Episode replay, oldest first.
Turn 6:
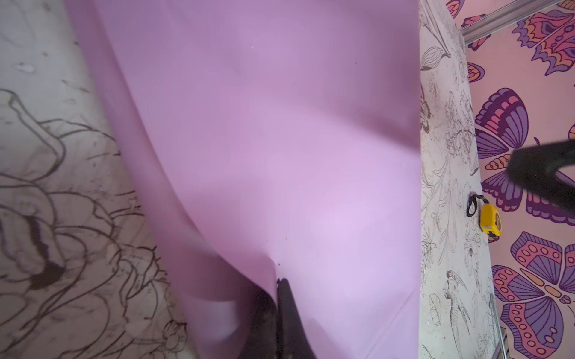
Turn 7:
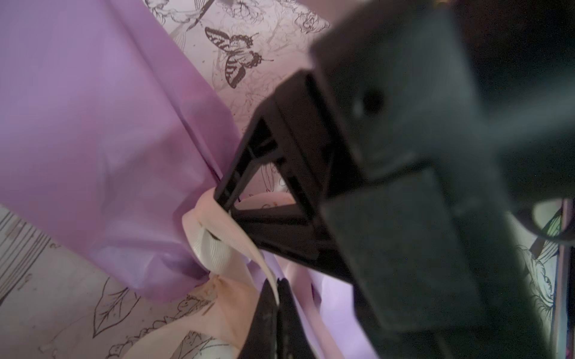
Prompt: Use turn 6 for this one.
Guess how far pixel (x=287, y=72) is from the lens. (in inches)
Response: 4.2 inches.

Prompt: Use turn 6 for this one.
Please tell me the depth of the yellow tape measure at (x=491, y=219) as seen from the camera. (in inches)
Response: 16.7 inches.

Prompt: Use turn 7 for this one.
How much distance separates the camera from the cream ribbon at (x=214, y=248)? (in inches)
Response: 4.4 inches.

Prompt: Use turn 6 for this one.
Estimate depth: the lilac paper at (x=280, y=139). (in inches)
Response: 3.9 inches.

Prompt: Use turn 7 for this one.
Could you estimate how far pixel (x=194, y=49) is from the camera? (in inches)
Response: 9.0 inches.

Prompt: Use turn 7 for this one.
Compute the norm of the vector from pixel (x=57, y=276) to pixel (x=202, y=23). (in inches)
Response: 10.7 inches.

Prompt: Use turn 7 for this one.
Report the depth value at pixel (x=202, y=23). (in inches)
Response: 9.7 inches.

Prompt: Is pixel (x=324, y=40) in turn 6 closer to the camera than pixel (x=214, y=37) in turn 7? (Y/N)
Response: Y.

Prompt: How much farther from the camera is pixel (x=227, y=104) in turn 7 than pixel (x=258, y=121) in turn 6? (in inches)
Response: 4.6 inches.

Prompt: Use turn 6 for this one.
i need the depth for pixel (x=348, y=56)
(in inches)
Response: 5.3 inches.

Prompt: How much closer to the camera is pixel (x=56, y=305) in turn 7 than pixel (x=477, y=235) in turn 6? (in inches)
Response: 11.6 inches.

